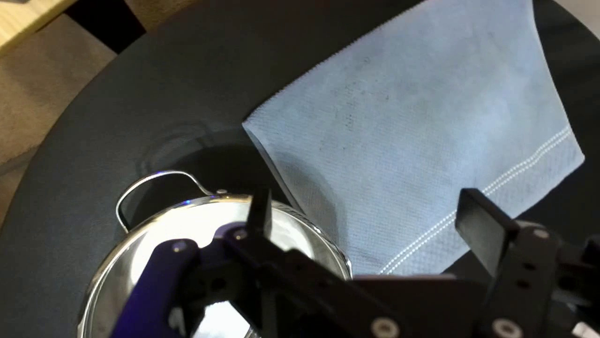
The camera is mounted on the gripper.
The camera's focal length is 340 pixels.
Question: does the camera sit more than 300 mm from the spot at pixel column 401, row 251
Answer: Yes.

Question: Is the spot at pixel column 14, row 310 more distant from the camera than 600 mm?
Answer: No.

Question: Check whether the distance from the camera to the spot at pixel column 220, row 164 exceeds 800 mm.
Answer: No.

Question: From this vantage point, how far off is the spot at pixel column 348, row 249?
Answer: Roughly 461 mm.

